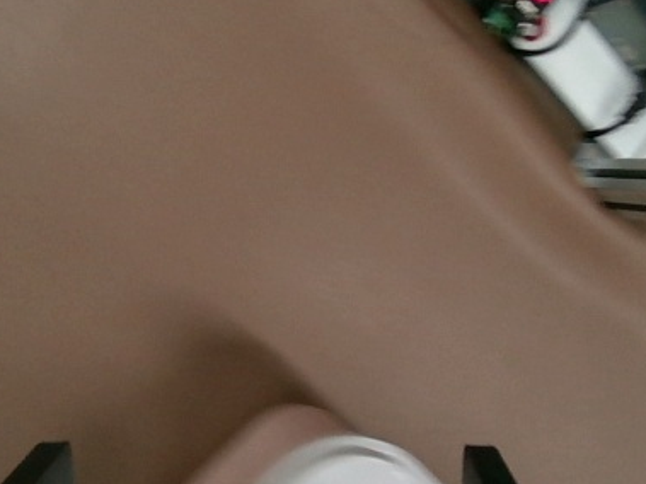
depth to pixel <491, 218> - 58.5 centimetres
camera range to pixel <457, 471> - 60.5 centimetres
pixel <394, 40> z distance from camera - 54.1 centimetres
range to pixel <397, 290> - 56.9 centimetres
